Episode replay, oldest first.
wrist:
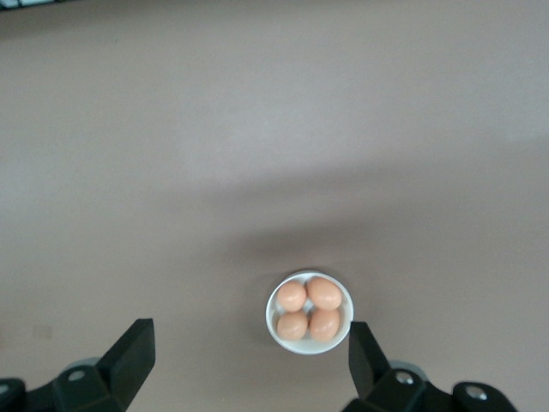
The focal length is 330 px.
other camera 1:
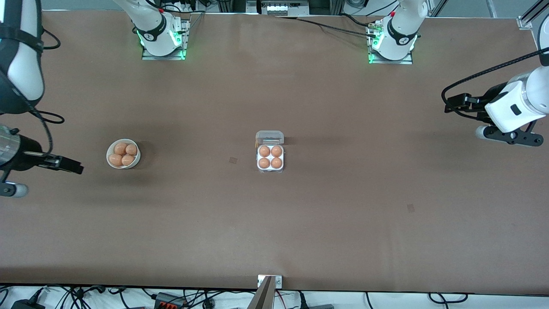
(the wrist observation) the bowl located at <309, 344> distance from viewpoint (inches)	19
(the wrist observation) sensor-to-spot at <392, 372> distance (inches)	4
